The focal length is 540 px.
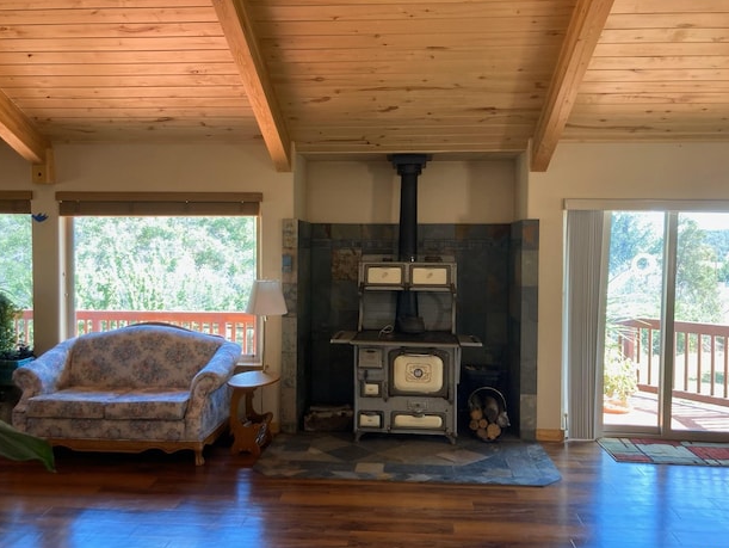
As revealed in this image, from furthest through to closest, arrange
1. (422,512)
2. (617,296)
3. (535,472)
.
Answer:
(617,296), (535,472), (422,512)

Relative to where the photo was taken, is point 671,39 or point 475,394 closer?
point 671,39

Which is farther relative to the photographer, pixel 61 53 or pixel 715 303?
pixel 715 303

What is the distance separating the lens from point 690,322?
408cm

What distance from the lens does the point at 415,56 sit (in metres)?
3.30

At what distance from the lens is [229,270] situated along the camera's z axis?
4495 mm

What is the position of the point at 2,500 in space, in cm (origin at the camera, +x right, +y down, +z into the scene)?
(-208, 131, 310)

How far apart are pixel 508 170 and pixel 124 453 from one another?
370 centimetres

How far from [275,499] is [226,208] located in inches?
88.1

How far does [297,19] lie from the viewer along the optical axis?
3.07m

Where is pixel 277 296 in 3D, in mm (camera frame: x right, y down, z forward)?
(-632, 165, 3896)

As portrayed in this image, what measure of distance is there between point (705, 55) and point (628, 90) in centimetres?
45

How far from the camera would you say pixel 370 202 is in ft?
15.3

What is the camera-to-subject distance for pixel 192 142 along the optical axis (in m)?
4.27

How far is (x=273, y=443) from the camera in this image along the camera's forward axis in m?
3.99

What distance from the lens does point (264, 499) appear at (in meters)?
3.10

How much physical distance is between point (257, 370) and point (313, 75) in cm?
228

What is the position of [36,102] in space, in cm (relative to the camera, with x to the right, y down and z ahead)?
(-238, -125, 391)

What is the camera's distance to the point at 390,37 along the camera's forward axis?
125 inches

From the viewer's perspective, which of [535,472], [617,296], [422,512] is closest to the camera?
[422,512]

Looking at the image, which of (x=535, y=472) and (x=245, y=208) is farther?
(x=245, y=208)

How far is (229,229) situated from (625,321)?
3.24 meters

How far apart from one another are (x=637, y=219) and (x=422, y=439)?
2344 mm
